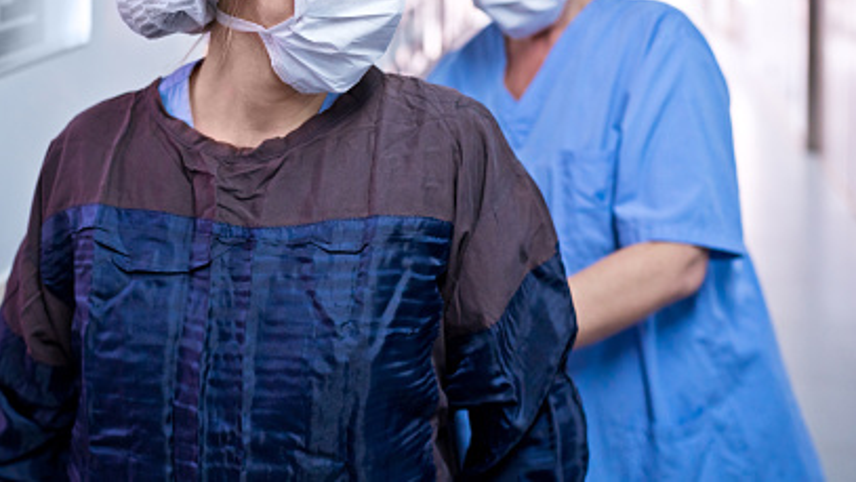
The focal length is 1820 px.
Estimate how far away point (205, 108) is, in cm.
151.0
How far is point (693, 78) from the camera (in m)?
1.852
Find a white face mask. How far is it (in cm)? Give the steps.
Location: (329, 24)
Opposite edges: (221, 24), (402, 3)
Size in the image = √((402 - 221)² + (24 - 3)²) = 182 px
Physical size ≈ 14.6 cm
Depth = focal length × physical size / size in the image = 1820 × 14.6 / 182 = 146.0 cm
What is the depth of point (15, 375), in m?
1.490
